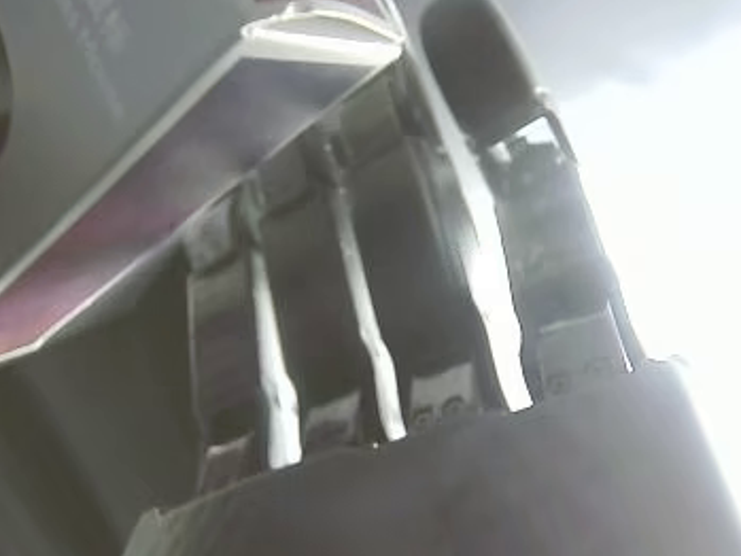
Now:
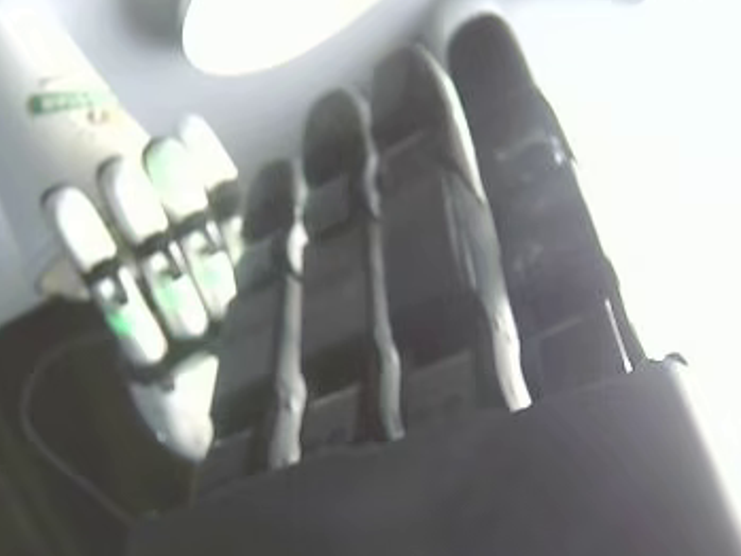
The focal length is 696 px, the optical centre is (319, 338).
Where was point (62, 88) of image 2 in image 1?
out of view
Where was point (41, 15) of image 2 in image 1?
out of view
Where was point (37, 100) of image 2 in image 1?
out of view
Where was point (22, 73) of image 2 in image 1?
out of view
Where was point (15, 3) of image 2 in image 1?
out of view
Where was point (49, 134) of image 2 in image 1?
out of view
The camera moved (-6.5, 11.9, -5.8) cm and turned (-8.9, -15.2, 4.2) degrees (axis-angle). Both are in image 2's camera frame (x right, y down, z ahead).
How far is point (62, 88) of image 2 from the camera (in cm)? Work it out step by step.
Match in image 1: out of view, so can't triangulate
Depth by eye ≈ 31.4 cm
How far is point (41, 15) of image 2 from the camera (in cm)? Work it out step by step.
Match in image 1: out of view, so can't triangulate
Depth by eye ≈ 33.6 cm
